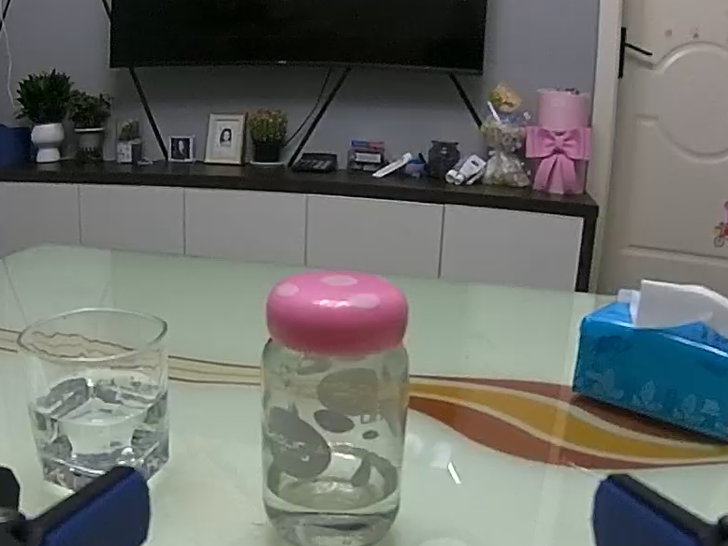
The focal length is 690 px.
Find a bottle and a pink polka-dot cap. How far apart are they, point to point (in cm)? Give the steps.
Bottle: at (336, 356), depth: about 29.1 cm
Pink polka-dot cap: at (320, 310), depth: about 28.9 cm
Gap in the image plane: about 2.0 cm
Depth gap = 29.1 - 28.9 = 0.2 cm
Total distance = sqrt(gap in the image plane^2 + depth gap^2) = sqrt(2.0^2 + 0.2^2) = 2.0 cm
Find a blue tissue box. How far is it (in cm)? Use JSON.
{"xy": [690, 378], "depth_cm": 46.0}
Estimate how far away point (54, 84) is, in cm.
235.0
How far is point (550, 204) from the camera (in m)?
1.924
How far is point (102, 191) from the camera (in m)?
2.175
